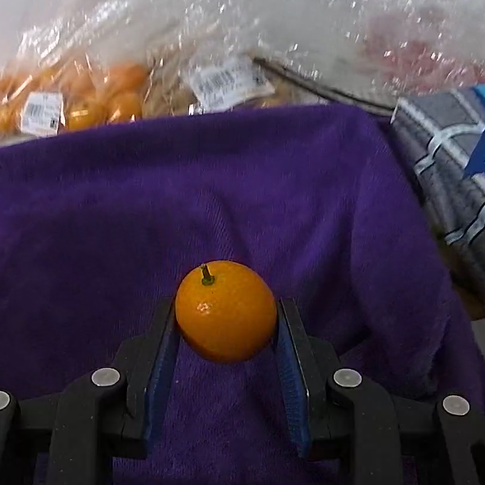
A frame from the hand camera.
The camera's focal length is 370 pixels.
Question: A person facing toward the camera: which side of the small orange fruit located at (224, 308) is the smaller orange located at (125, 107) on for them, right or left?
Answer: Right.

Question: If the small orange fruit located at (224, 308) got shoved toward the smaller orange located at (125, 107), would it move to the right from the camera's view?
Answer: No.

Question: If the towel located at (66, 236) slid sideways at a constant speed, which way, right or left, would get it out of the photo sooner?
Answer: Left.

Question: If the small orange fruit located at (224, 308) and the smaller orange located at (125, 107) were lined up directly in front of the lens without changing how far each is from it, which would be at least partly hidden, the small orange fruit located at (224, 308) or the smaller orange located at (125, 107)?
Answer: The smaller orange.

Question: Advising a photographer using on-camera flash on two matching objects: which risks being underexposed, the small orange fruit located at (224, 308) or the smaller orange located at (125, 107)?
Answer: The smaller orange.

